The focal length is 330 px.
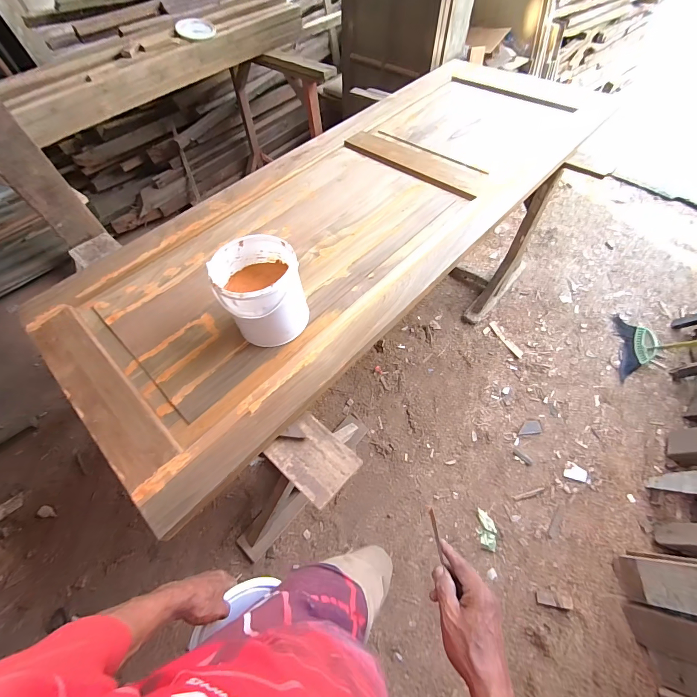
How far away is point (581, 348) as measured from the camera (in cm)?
164.1

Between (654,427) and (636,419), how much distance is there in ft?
0.22

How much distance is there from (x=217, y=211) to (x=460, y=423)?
127.6 centimetres

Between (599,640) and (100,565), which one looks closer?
(599,640)

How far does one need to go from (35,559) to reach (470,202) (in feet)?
6.81

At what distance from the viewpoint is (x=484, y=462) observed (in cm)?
138.9

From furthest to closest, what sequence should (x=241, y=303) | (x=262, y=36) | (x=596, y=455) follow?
(x=262, y=36) > (x=596, y=455) > (x=241, y=303)

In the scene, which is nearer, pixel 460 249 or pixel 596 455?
pixel 460 249

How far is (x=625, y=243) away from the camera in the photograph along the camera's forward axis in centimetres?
203.3

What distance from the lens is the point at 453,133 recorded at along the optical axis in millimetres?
1304

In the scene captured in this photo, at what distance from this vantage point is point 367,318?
827 mm

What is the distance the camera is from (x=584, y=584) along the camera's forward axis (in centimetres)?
114.7

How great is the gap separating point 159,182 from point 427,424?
7.442 feet

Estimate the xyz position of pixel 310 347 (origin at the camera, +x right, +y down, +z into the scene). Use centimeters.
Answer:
(-9.2, -0.1, 79.2)

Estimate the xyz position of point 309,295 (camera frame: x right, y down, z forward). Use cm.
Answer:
(-10.5, -14.2, 88.8)

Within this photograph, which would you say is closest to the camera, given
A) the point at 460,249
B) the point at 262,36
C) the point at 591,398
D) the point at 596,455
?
the point at 460,249

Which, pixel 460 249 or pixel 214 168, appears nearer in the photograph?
pixel 460 249

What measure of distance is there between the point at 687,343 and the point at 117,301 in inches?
93.11

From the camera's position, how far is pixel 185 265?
0.98 m

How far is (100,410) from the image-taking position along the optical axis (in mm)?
735

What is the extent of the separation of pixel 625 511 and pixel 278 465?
1.37 m

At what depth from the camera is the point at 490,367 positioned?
1595 millimetres

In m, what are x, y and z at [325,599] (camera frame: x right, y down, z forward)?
(-0.037, 0.398, 0.522)
